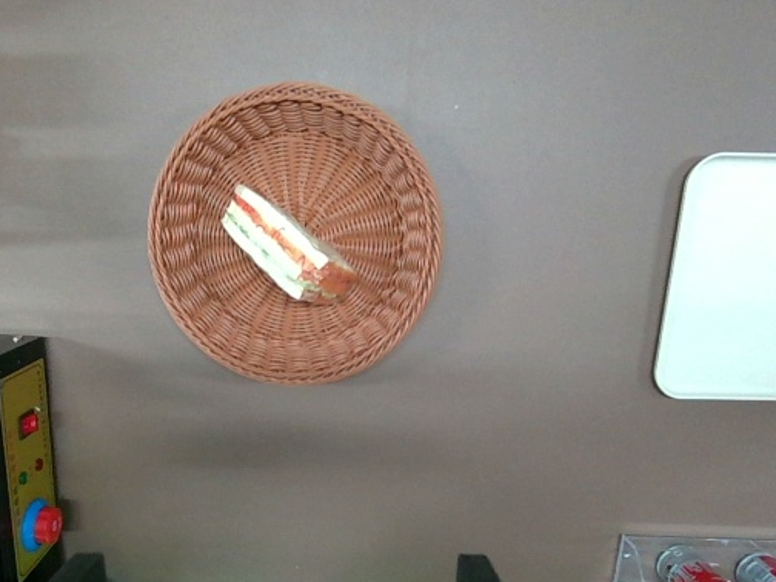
Tell me the width of the sandwich in the real world. It's about 5.5cm across.
Please work out how wide the basket is. Looks like 29.1cm.
The sandwich length? Somewhere around 14.2cm.
